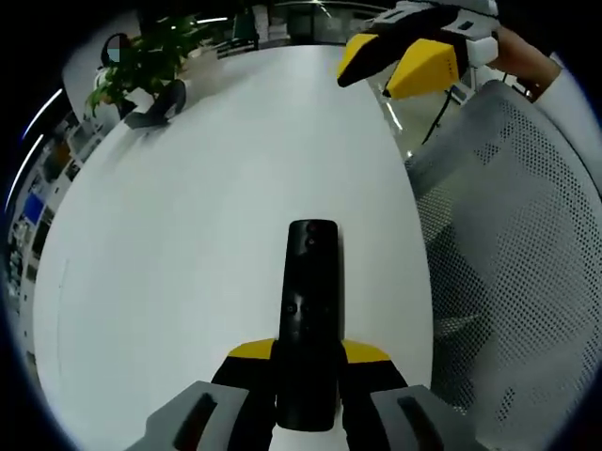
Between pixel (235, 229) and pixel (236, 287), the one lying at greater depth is pixel (235, 229).
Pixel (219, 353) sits 11.8cm from the camera.
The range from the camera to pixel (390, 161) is 20.0cm.
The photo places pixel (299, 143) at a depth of 21.6cm.
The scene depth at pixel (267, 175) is 19.2cm.
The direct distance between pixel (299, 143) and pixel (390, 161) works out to 10.9cm.
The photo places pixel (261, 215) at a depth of 17.0cm.
